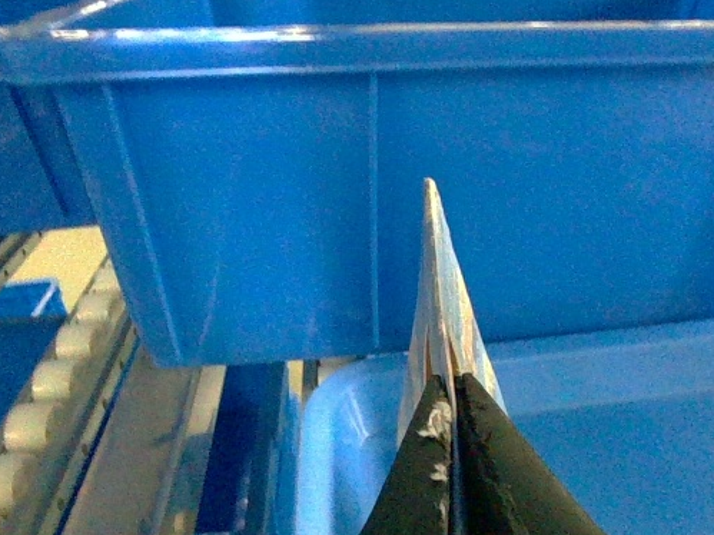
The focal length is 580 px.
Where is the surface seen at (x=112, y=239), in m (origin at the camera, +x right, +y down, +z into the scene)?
(-0.107, -0.012, 0.261)

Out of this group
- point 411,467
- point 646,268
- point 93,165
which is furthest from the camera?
point 646,268

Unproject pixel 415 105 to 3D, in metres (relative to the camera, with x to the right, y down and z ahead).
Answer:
(0.024, -0.065, 0.229)

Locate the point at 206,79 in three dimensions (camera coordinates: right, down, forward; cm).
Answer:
(-5.5, -7.0, 21.9)

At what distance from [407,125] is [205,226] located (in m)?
0.099

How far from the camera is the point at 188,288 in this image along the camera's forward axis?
0.278 meters

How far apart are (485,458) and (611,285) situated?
24.9cm

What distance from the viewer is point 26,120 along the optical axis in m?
0.468

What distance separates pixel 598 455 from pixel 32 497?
280 millimetres

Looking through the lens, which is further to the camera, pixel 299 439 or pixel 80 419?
pixel 80 419

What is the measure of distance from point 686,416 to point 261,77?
26.2 cm

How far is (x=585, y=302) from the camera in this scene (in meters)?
0.299

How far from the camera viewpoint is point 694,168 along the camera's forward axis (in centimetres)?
25.6

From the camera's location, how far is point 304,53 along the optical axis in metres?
0.210

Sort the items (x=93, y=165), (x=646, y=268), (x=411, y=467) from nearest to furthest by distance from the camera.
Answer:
1. (x=411, y=467)
2. (x=93, y=165)
3. (x=646, y=268)

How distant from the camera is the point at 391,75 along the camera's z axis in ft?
0.727

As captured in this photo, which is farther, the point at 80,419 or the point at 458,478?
the point at 80,419

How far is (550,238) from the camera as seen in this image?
272 millimetres

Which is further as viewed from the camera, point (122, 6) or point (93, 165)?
point (122, 6)

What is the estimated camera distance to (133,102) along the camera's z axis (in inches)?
8.81

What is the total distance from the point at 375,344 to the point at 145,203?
5.14 inches

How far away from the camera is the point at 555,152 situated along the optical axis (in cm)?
24.5
